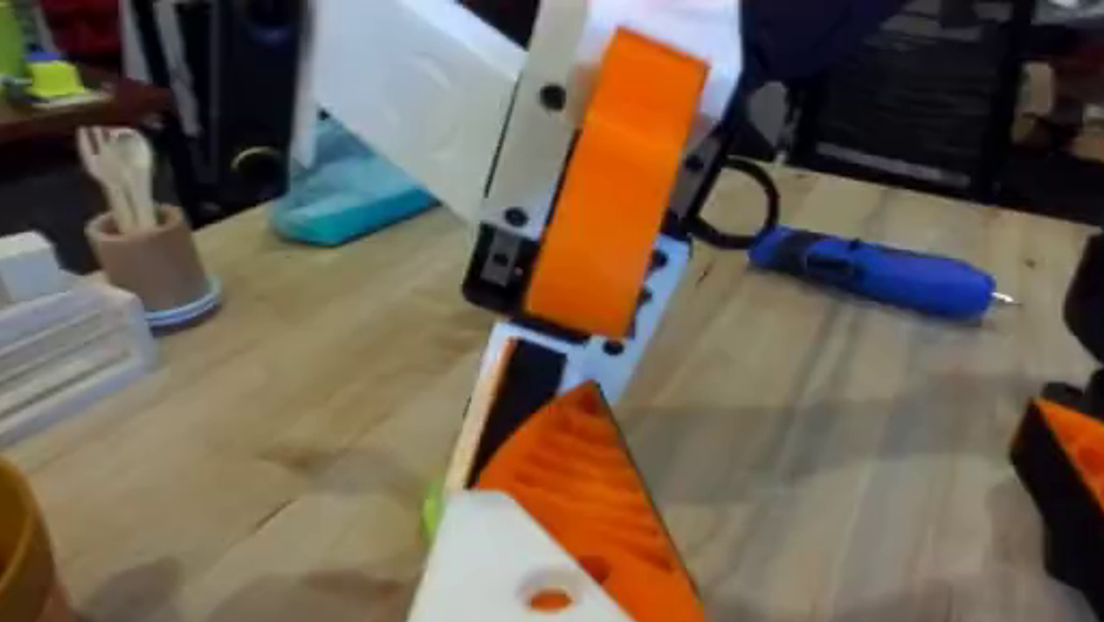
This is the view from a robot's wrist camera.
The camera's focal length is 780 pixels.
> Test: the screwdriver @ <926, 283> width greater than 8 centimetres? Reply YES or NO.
NO
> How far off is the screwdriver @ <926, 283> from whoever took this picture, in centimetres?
62.8 centimetres
